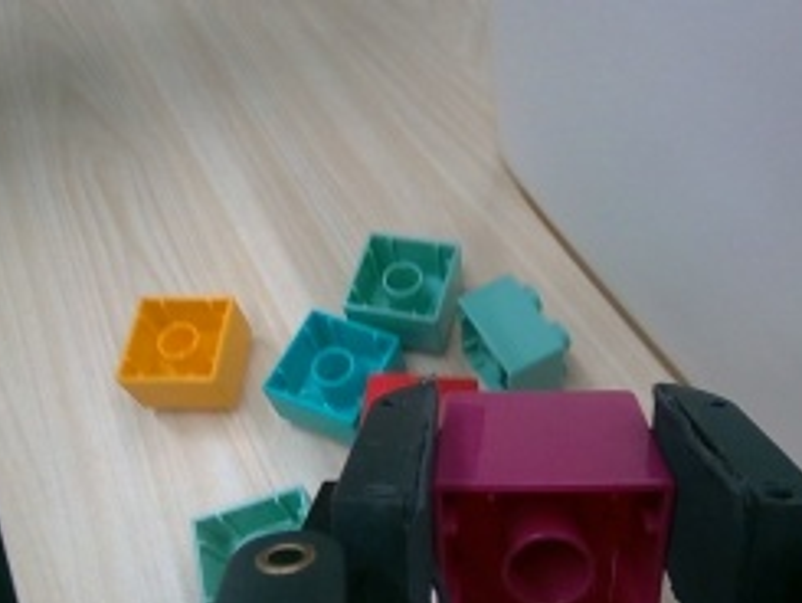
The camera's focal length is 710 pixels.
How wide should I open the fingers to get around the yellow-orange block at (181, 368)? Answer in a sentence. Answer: I'd say 3.7 centimeters.
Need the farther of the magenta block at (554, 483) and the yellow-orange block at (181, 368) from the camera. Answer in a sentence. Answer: The yellow-orange block is farther.
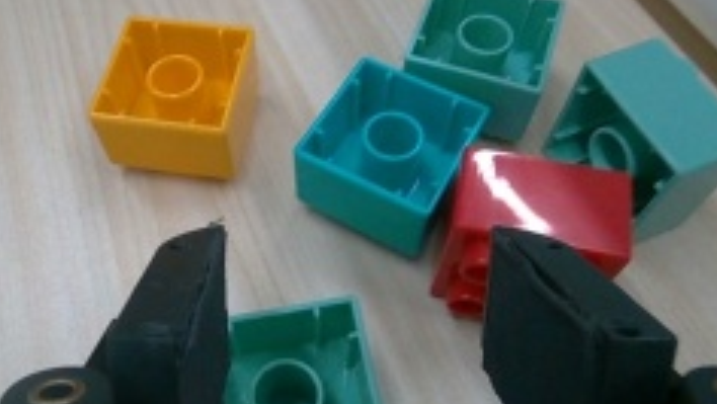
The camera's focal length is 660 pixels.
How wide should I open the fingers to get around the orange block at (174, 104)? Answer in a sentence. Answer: I'd say 3.5 centimeters.
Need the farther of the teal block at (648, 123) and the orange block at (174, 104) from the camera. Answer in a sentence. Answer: The orange block is farther.
